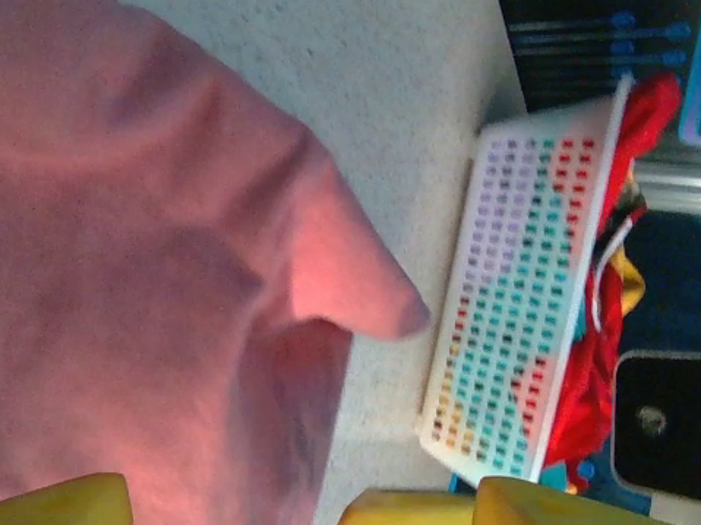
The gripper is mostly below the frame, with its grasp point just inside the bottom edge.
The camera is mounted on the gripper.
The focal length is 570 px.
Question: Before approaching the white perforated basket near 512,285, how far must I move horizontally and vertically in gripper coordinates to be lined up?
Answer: Right by 15.8 cm and down by 11.2 cm.

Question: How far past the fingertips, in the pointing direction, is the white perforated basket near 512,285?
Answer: ~32.0 cm.

